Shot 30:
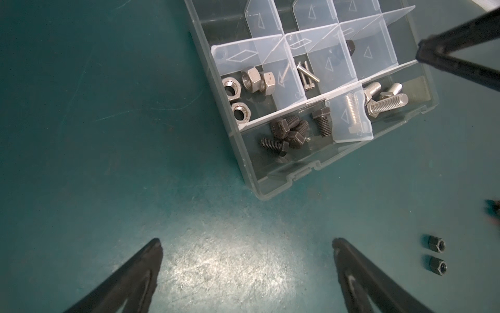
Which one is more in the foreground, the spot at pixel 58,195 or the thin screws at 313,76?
the spot at pixel 58,195
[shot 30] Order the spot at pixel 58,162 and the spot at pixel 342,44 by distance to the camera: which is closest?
the spot at pixel 58,162
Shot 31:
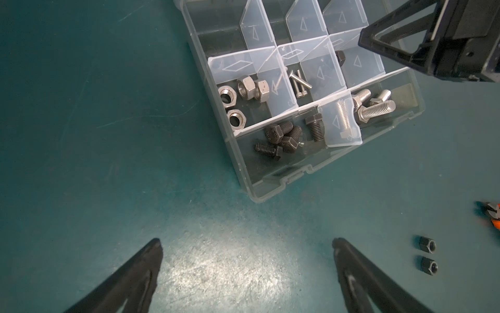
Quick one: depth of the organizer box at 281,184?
about 176 millimeters
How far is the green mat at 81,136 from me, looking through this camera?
about 167 millimeters
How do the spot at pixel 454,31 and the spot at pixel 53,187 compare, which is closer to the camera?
the spot at pixel 454,31
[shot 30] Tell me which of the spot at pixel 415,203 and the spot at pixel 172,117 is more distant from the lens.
the spot at pixel 415,203
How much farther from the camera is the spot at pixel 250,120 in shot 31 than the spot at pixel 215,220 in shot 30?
29 millimeters
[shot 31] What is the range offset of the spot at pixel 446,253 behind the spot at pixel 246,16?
about 107 millimeters
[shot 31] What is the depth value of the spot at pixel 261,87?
about 202 millimeters
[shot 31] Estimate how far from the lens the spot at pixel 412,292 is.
about 278 millimeters
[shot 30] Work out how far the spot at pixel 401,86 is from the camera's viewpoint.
about 259 millimeters
